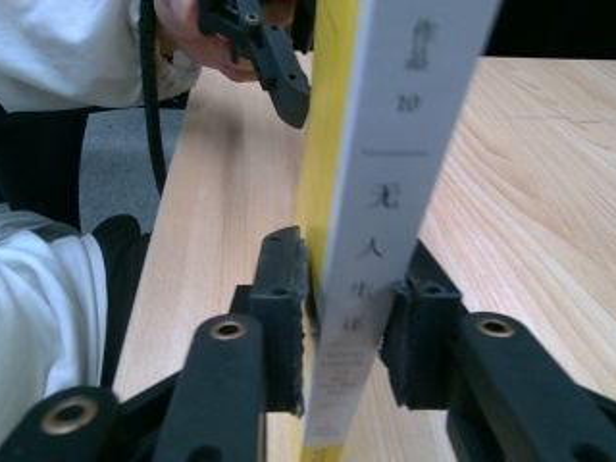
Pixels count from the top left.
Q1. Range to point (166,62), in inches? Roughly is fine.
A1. 13 inches

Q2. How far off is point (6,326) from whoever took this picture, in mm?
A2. 207 millimeters

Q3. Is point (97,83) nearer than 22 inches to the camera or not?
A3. yes

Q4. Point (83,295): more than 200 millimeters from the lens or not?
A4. yes

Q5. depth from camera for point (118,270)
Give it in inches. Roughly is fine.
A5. 12 inches

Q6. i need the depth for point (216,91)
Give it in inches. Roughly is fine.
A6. 15 inches

